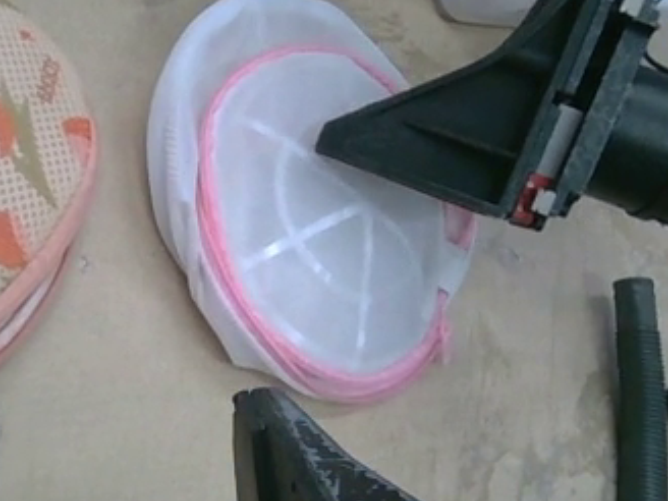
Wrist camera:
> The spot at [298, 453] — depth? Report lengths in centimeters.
11.3 cm
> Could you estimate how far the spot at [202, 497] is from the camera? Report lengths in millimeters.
347 mm
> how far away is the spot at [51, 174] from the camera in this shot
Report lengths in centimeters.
30.7 cm
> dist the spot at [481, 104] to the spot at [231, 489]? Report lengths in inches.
7.3 in
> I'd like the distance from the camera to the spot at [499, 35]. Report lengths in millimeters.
601 mm
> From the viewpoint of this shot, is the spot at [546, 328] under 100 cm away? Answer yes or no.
Yes
